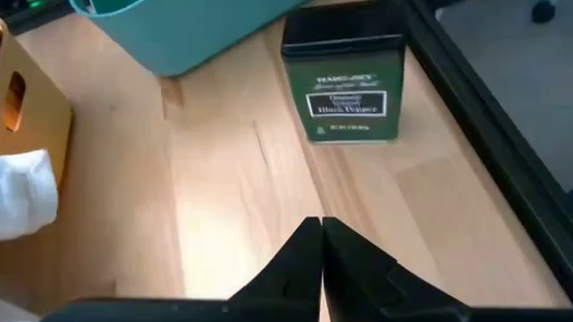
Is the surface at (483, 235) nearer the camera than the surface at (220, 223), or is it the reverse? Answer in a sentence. The surface at (483, 235) is nearer the lens.
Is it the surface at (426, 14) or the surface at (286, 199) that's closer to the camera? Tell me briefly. Looks like the surface at (286, 199).
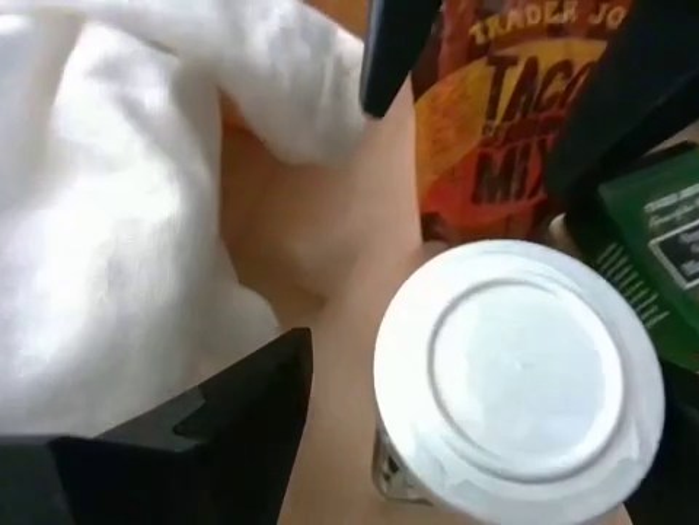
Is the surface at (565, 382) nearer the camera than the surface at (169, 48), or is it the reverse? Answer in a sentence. The surface at (565, 382) is nearer the lens.
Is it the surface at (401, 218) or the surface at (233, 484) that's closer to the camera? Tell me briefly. Looks like the surface at (233, 484).
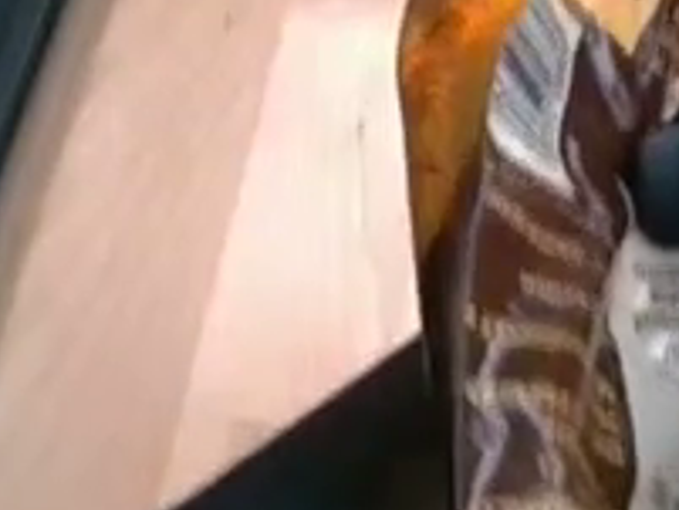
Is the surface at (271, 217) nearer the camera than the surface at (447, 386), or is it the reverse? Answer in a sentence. The surface at (447, 386) is nearer the lens.
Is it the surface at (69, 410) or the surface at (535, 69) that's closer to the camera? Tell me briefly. Looks like the surface at (535, 69).
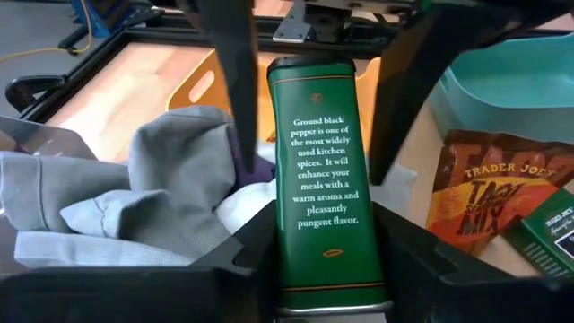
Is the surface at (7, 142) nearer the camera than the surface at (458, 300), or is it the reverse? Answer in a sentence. The surface at (458, 300) is nearer the lens.
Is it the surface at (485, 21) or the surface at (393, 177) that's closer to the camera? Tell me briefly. Looks like the surface at (485, 21).
